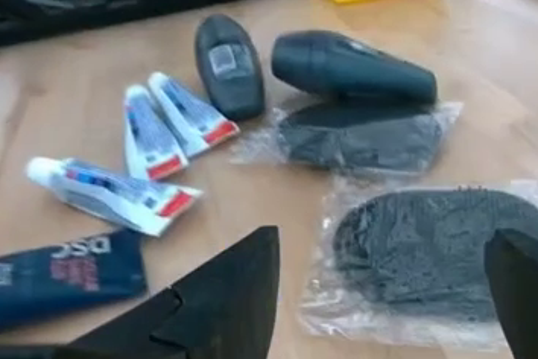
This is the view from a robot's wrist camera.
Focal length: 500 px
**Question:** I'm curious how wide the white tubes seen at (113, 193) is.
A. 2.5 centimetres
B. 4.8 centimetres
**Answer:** A

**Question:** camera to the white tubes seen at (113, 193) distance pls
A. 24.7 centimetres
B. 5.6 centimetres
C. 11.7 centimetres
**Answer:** A

